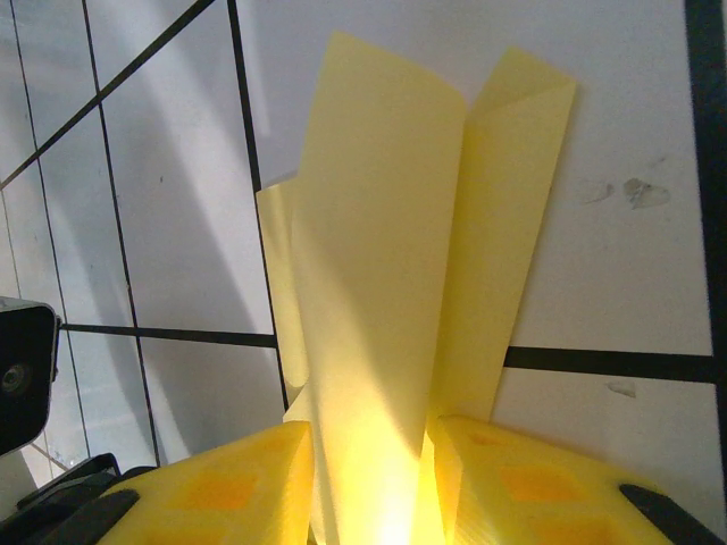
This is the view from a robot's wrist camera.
Depth-wise, which is further back, pixel (588, 219) or pixel (57, 28)? Reply in plain English.
Of the two, pixel (588, 219) and pixel (57, 28), the farther is pixel (57, 28).
How far does the camera sit from pixel (320, 126)? Reply in plain English.
From the lens, pixel (320, 126) is about 4.0 inches away.
What is the distance between the camera and pixel (468, 228)? Reply in plain English.
The distance from the camera to pixel (468, 228) comes out to 3.3 inches.
Give an estimate of the distance between pixel (419, 506) and pixel (57, 28). Reply in plain English.
As the crow flies, pixel (419, 506) to pixel (57, 28) is 9.9 inches.
Report the depth value at pixel (419, 506). Reply in plain English.
The scene depth at pixel (419, 506) is 3.9 inches.
What is the true 3D distance from pixel (588, 219) to pixel (464, 367)? Reply in plain English.
Pixel (588, 219) and pixel (464, 367) sit about 1.4 inches from each other.
